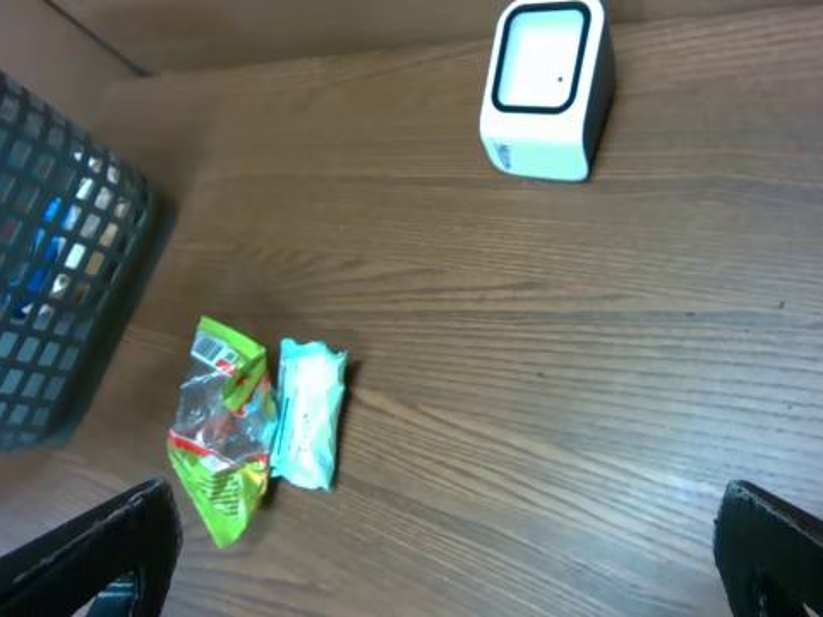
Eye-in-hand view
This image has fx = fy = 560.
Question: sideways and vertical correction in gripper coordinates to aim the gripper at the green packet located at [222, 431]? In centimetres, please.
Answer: Left 19.4 centimetres; down 22.6 centimetres.

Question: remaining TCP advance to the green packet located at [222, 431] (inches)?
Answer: 12.5 inches.

